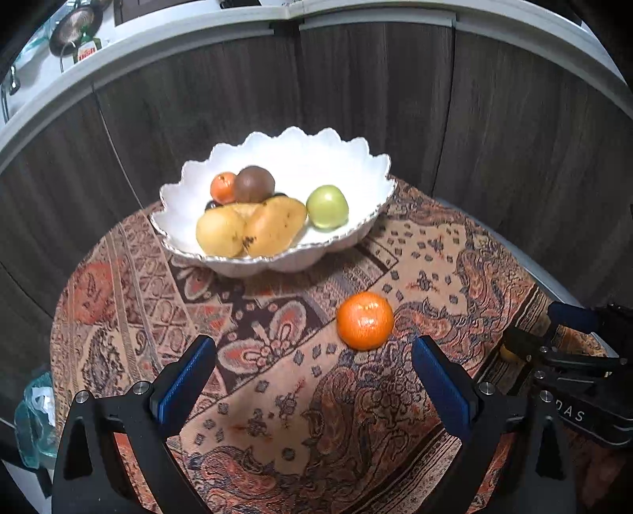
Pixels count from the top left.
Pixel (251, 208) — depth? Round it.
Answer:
About 0.26 m
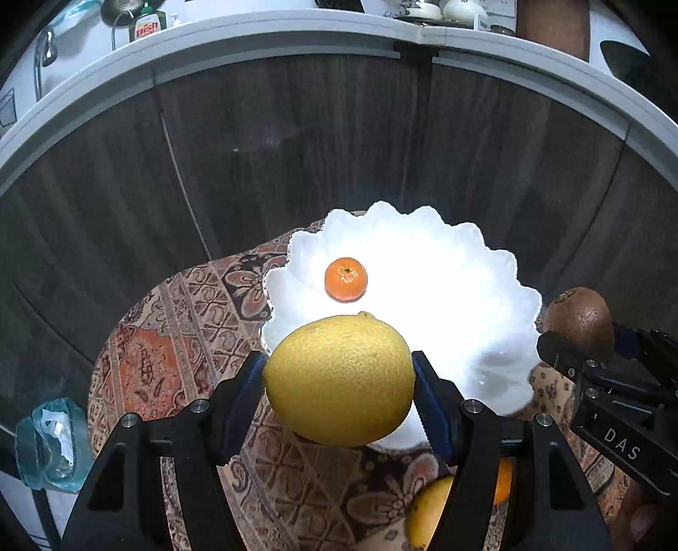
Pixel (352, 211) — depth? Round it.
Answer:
About 0.53 m
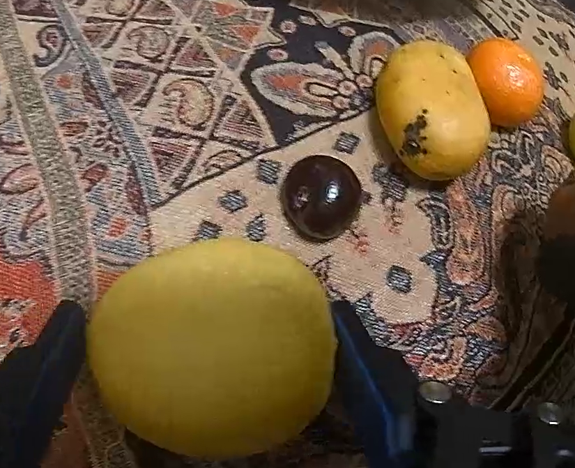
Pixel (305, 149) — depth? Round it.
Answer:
About 0.17 m
